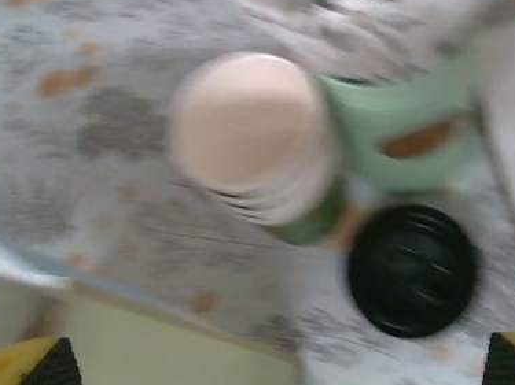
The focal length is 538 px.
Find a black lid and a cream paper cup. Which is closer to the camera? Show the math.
Black lid: pixel (412, 268), depth ~ 36.9 cm
Cream paper cup: pixel (252, 135), depth ~ 30.0 cm
Compare the depths: 30.0 < 36.9
Answer: cream paper cup
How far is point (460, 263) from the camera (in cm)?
35.5
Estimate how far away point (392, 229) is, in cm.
37.6
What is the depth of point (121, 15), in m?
0.61
